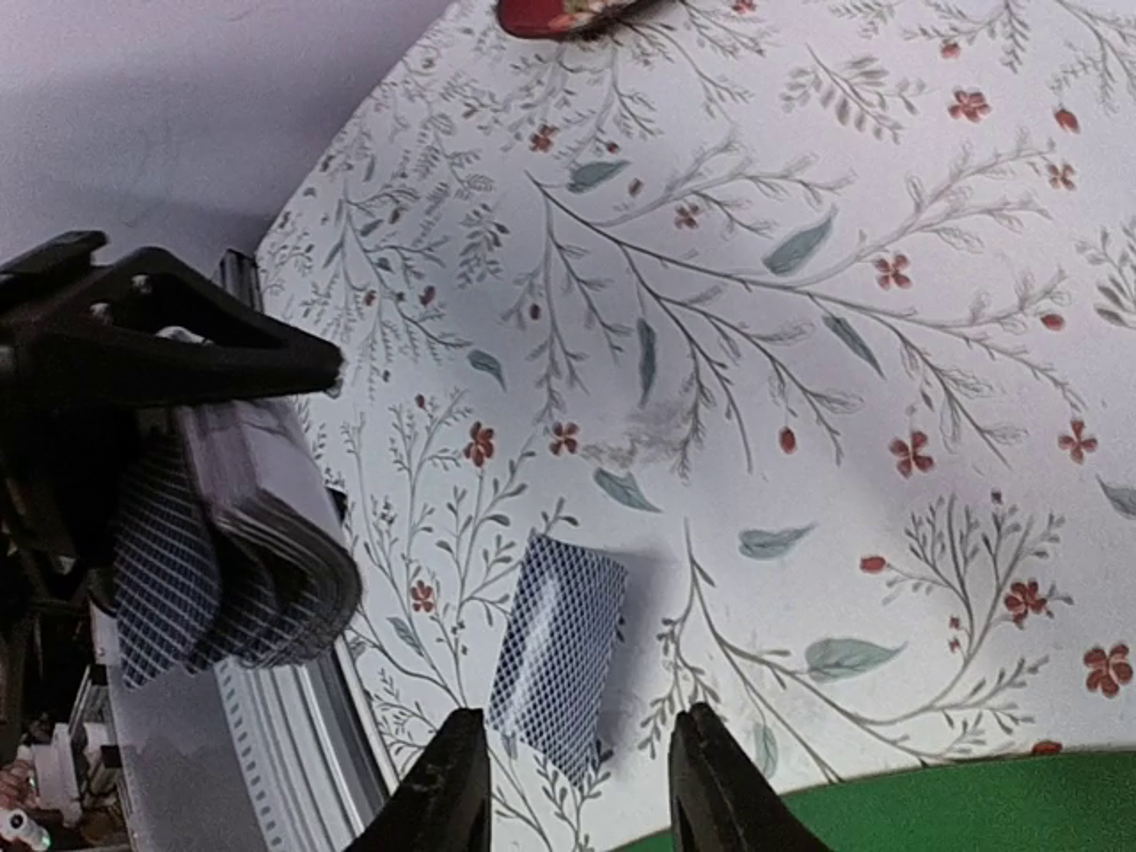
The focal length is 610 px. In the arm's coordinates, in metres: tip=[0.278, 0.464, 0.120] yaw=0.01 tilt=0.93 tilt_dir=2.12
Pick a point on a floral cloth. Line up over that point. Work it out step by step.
Floral cloth: pixel (739, 297)
Spot straight below the gripper: (768, 665)
Offset right in the picture ~ 0.003 m
Offset up in the picture ~ 0.129 m
Picture right, in the arm's axes = (cos(yaw), sin(yaw)) = (cos(0.01), sin(0.01)) = (1.000, 0.010)
Picture up, in the arm's axes = (-sin(yaw), cos(yaw)) = (-0.010, 1.000)
Move = offset right * picture right + offset up * picture up = 0.003 * (1.000, 0.010) + 0.129 * (-0.010, 1.000) = (0.002, 0.129) m
New position = tip + move = (0.278, 0.464) + (0.002, 0.129) = (0.280, 0.593) m
Distance to move = sqrt(0.002**2 + 0.129**2) = 0.129 m
Already lined up (within 0.02 m)? 0.129 >= 0.02, so no
